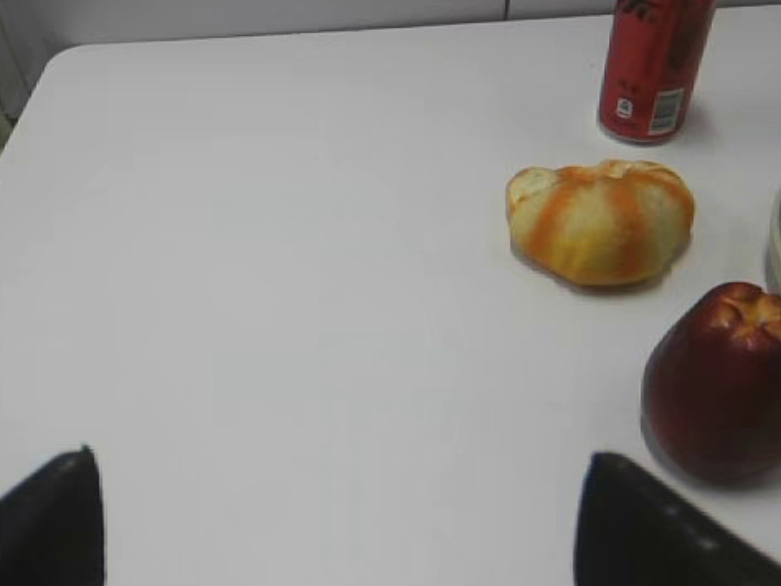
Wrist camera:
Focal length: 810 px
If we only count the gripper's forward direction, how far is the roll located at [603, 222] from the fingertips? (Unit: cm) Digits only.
30.9
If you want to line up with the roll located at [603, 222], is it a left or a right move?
right
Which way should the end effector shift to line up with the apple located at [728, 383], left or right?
right
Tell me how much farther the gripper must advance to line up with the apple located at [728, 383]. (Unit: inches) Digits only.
7.6
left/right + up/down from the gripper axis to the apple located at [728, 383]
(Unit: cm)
16.1 right, 7.9 down
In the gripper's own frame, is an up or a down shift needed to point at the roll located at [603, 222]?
down
